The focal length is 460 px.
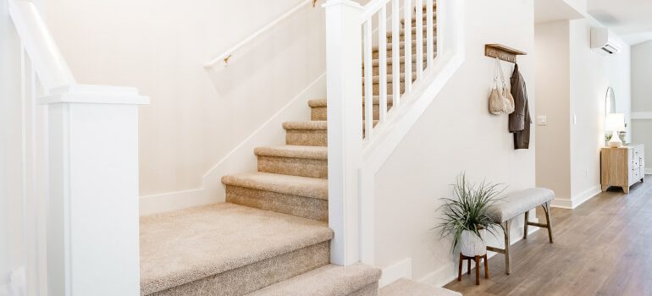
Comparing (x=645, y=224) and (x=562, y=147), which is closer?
(x=645, y=224)

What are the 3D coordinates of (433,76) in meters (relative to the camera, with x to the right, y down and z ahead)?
(0.70, -0.47, 2.98)

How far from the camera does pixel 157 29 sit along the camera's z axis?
108 inches

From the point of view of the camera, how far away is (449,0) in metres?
3.16

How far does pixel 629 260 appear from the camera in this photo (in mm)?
3438

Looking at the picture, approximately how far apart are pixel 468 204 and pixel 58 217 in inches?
94.7

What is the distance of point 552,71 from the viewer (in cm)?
566

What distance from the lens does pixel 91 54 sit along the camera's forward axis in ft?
8.06

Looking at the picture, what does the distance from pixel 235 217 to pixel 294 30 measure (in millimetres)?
1750

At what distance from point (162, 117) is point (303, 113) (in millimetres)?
1247

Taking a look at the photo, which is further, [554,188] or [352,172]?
[554,188]

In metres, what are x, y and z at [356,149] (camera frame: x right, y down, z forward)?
(0.16, 0.01, 2.30)

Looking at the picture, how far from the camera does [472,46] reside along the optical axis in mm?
3373

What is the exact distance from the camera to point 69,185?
3.57 ft

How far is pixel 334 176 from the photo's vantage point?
2.24 metres

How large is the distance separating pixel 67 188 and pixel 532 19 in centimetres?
436

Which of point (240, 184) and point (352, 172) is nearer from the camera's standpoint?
point (352, 172)

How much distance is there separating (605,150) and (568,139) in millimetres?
1759

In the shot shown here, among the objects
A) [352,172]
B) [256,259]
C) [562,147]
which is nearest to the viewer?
[256,259]

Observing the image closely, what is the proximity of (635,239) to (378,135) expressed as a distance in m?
2.98

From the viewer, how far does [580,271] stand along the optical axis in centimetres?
320

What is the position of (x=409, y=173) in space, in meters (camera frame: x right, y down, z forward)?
(0.49, 0.15, 2.69)

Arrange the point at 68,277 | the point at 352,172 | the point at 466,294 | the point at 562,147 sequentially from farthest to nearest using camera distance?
the point at 562,147 → the point at 466,294 → the point at 352,172 → the point at 68,277
